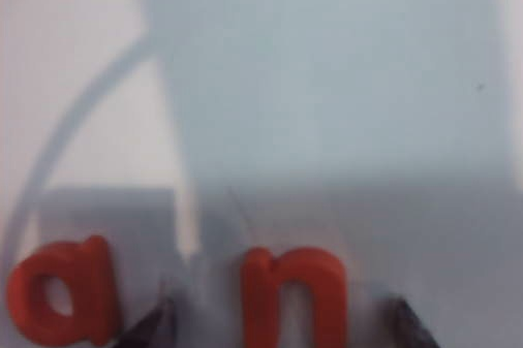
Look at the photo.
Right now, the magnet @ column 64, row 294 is 4.7 cm from the gripper tips.
